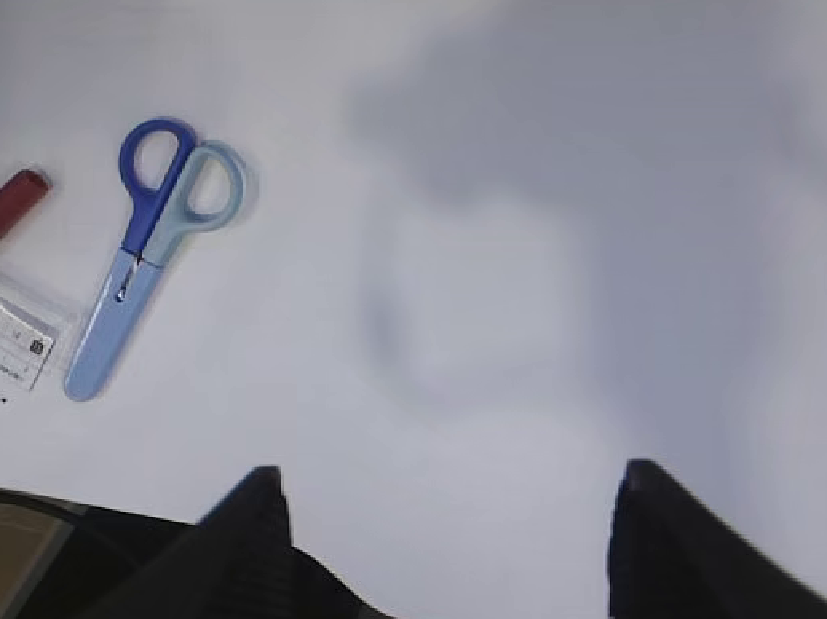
**Question:** side-to-side offset of the blue scissors at pixel (139, 256) from fingertips
[mm]
**Answer:** 119 mm left

**Question:** Please estimate how far the blue scissors at pixel (139, 256) lies ahead of the gripper tips along its pointing axis. [mm]
**Answer:** 202 mm

